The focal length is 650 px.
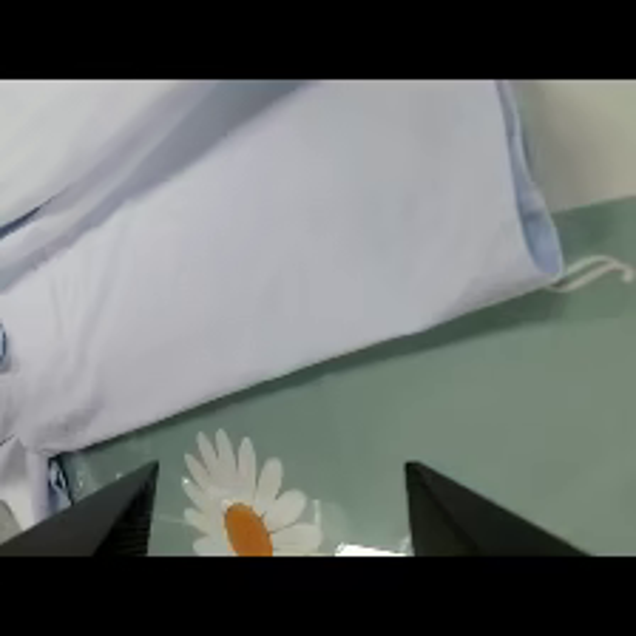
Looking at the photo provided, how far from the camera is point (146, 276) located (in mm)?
372

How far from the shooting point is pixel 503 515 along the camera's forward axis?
0.500 feet

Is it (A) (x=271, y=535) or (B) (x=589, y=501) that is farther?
(A) (x=271, y=535)

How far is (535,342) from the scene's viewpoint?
217 millimetres

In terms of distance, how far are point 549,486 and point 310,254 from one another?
0.427 ft

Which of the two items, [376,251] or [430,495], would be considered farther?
[376,251]

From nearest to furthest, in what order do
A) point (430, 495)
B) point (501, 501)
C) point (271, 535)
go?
point (430, 495), point (501, 501), point (271, 535)

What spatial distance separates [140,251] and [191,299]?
0.157 ft

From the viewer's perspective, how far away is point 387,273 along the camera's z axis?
0.251 meters

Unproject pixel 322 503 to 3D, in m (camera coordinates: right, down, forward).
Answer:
(0.022, 0.073, 0.317)

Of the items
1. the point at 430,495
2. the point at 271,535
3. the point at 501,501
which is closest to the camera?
the point at 430,495

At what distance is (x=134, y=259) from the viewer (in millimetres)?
375

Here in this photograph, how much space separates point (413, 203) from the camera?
234 mm

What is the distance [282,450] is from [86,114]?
0.218 meters

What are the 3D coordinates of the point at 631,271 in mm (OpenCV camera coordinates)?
(103, -24, 190)

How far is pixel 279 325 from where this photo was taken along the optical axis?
0.304 metres

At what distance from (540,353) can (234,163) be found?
0.159 m

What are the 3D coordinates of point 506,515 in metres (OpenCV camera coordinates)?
(0.054, 0.038, 0.152)

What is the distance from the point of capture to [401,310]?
0.822 ft

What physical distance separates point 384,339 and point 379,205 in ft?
0.172

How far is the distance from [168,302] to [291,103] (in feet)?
0.462

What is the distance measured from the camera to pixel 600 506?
215 millimetres

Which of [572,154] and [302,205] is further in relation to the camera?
[302,205]
